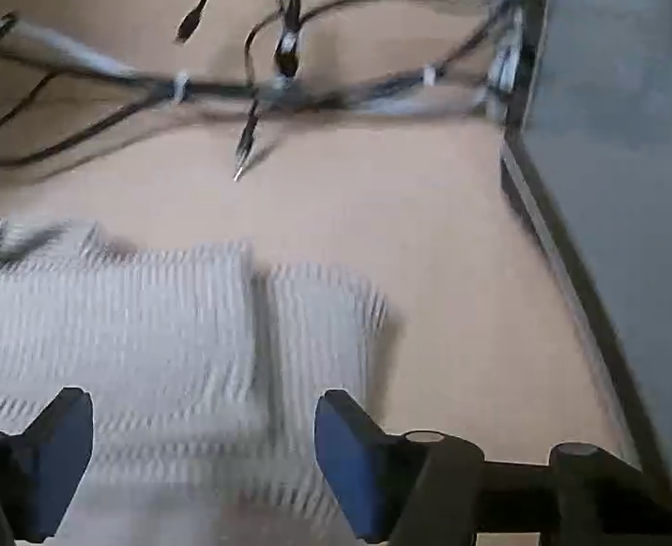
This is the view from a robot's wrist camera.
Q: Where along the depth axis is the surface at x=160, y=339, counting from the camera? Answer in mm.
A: 259
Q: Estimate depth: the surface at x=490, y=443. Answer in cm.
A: 27.4
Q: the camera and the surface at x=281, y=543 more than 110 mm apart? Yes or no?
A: yes
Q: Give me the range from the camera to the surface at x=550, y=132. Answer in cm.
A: 35.6
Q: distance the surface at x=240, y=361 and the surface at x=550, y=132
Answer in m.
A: 0.213
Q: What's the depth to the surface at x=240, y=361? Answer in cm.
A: 24.4
